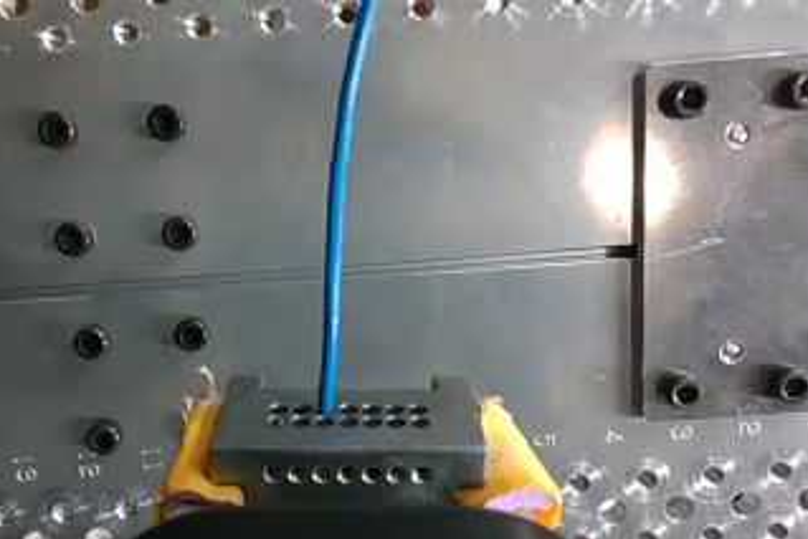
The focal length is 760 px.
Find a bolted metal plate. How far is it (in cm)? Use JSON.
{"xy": [735, 158], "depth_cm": 20.7}
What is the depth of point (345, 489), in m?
0.112
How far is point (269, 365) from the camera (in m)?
0.228
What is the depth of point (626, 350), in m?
0.224
